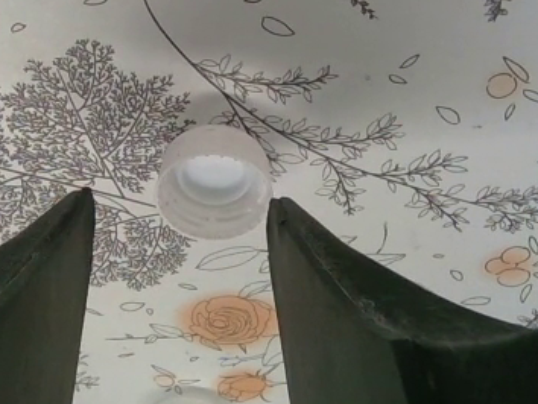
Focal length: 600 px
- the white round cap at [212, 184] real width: 30 millimetres
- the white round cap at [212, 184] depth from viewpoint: 160 millimetres
